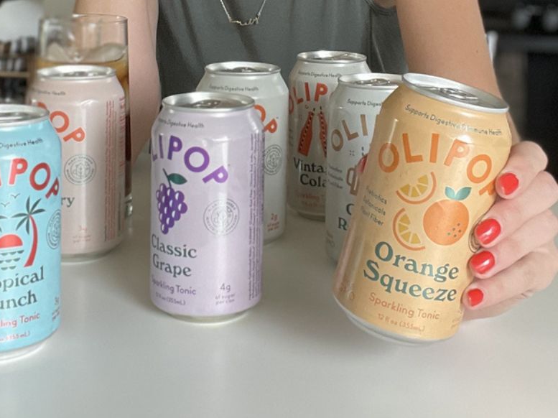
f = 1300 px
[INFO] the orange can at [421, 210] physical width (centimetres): 6
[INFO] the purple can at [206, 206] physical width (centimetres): 6
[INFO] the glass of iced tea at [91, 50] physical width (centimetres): 6
